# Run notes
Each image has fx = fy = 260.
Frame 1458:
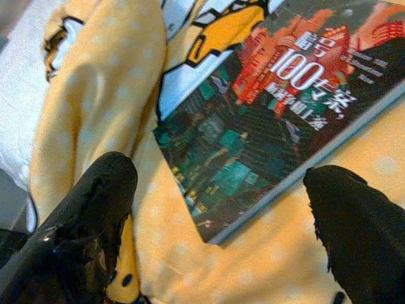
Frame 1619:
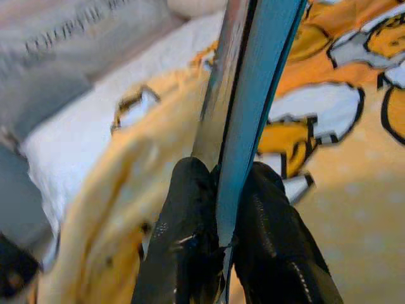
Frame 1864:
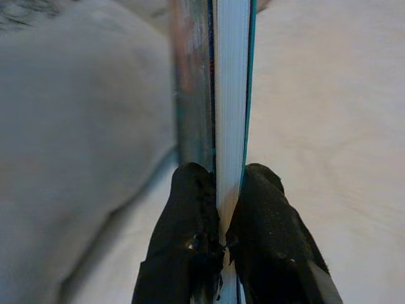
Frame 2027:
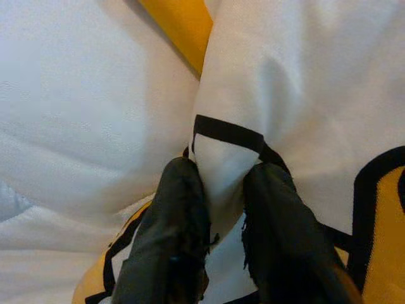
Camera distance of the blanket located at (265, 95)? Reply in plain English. About 7.7 centimeters from the camera.
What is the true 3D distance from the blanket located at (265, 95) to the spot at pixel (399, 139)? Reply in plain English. It comes to 4.6 centimeters.
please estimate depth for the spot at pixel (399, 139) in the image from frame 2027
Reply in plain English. Estimated at 8.1 centimeters.
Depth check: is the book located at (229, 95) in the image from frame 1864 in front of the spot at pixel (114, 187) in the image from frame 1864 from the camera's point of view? Yes.
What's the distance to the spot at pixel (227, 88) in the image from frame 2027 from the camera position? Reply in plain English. Looks like 7.5 centimeters.
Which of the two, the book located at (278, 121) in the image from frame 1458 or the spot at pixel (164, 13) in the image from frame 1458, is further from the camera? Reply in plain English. The spot at pixel (164, 13) in the image from frame 1458, by depth.
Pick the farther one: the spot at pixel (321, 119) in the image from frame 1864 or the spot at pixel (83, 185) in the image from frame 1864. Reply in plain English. The spot at pixel (321, 119) in the image from frame 1864 is further away.
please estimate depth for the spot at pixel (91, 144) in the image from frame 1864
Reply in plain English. Roughly 25.5 centimeters.
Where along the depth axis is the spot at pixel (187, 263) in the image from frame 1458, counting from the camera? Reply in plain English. Around 20.0 centimeters.
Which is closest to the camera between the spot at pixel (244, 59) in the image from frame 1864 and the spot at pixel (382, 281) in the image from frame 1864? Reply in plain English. The spot at pixel (244, 59) in the image from frame 1864 is in front.
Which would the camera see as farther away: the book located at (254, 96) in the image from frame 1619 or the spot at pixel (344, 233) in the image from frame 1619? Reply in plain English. The more distant is the spot at pixel (344, 233) in the image from frame 1619.
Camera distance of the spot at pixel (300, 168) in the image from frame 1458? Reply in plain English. 16.9 centimeters, roughly.
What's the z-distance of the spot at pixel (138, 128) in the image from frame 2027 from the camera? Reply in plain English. Its depth is about 10.1 centimeters.
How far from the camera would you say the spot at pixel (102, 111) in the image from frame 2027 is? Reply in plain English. I'd estimate 9.8 centimeters.
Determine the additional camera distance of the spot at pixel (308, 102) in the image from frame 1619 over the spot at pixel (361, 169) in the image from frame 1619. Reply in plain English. About 10.6 centimeters.
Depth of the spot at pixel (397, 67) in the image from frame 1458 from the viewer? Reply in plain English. The camera is 15.4 centimeters from the spot at pixel (397, 67) in the image from frame 1458.
